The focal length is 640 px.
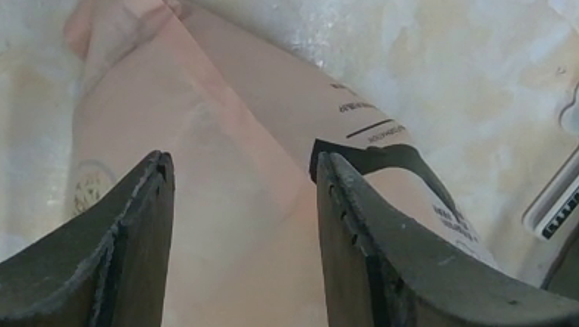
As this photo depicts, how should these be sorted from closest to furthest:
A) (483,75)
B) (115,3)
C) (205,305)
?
(205,305) < (115,3) < (483,75)

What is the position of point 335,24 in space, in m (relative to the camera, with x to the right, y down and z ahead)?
(0.020, -0.061, 0.275)

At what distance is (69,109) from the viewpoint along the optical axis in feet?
0.835

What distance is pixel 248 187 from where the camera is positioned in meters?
0.185

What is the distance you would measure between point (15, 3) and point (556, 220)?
285 mm

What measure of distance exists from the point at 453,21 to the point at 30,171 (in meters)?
0.198

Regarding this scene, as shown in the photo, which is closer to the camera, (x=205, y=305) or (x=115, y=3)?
(x=205, y=305)

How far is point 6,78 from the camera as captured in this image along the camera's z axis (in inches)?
9.50

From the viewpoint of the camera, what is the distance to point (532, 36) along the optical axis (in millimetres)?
309

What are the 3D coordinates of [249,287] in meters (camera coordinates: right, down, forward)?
(-0.011, 0.034, 0.179)

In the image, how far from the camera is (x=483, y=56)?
0.305 metres

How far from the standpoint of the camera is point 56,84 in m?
0.249

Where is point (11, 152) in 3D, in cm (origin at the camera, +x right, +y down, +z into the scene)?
(-11.4, -0.4, 25.4)

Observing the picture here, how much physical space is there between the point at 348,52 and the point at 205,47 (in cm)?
8.5

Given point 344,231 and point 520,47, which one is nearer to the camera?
point 344,231

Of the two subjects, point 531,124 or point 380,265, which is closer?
point 380,265

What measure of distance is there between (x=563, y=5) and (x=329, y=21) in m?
0.120

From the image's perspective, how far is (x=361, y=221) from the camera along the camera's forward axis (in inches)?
4.12

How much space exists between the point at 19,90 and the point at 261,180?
0.396ft

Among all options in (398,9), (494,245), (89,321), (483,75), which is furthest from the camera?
(494,245)

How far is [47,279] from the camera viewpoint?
3.05 inches

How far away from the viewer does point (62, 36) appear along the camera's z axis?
242 mm

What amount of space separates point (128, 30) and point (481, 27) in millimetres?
165
